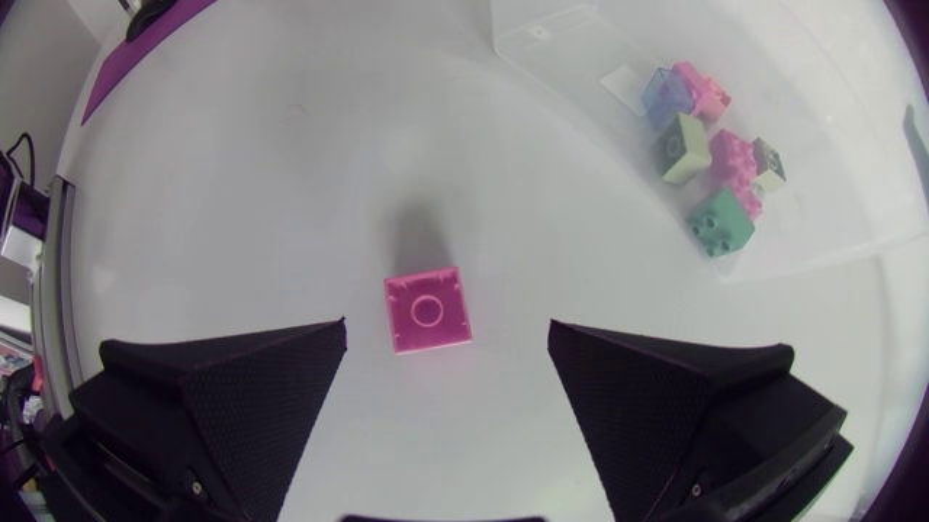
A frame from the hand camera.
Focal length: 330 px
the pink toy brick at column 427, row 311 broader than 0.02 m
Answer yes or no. Yes.
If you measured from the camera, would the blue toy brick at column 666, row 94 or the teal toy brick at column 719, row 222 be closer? teal toy brick
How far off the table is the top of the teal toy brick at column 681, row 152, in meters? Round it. 0.03
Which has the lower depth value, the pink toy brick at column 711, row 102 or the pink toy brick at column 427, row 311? pink toy brick at column 427, row 311
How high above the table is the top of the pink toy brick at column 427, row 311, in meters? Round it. 0.02
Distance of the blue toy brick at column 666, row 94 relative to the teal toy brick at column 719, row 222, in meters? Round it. 0.09
